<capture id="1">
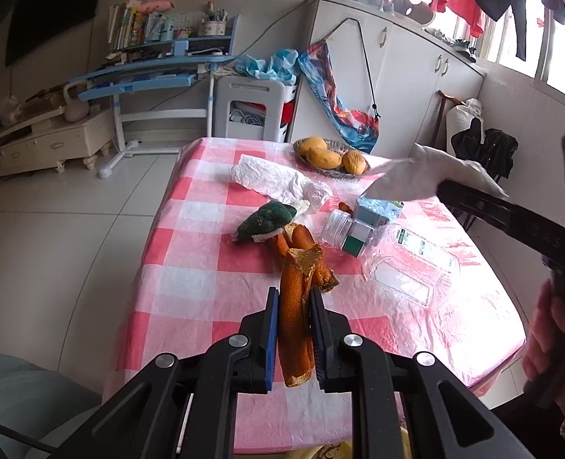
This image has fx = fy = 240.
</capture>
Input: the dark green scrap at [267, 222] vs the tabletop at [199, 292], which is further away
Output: The dark green scrap.
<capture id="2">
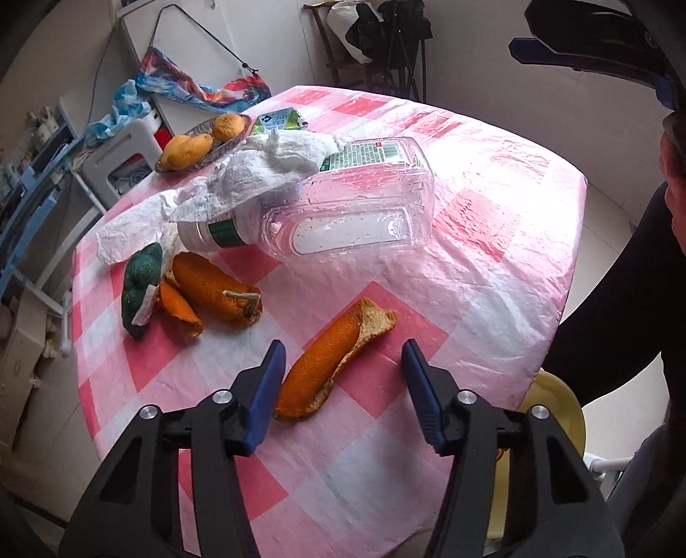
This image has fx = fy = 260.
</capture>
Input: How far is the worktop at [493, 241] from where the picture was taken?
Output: 6.0 inches.
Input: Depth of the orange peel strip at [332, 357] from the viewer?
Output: 4.5 inches.
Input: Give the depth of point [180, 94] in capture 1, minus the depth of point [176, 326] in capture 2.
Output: 39.7 inches.
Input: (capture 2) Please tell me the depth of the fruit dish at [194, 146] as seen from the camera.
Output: 10.5 inches.
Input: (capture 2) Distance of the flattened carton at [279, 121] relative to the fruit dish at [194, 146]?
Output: 5.1 inches.
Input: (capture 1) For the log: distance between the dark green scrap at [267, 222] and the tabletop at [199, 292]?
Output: 3.7 inches.
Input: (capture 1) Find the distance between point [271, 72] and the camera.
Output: 37.5 inches.
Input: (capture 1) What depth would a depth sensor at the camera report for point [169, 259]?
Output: 8.8 inches.
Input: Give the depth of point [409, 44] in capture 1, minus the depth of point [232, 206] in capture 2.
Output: 29.0 inches.
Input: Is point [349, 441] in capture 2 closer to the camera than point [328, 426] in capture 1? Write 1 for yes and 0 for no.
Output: 1
